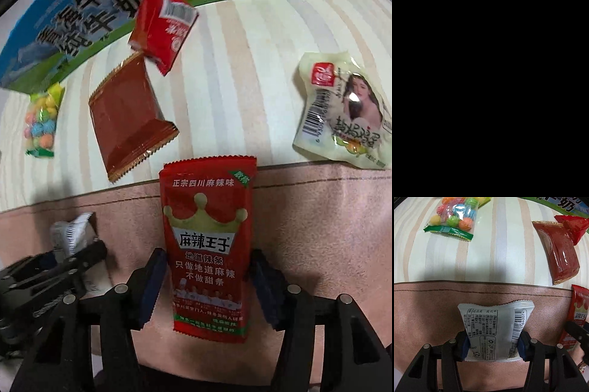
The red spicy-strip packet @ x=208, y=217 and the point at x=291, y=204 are 0.047 m apart.
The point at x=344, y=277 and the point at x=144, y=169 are 0.152 m apart.
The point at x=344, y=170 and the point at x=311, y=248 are 0.050 m apart.
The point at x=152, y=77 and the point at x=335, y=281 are 0.187 m apart.
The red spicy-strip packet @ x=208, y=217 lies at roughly 0.099 m from the camera.
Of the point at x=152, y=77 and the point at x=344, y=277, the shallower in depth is the point at x=344, y=277.
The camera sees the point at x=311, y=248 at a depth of 0.091 m.
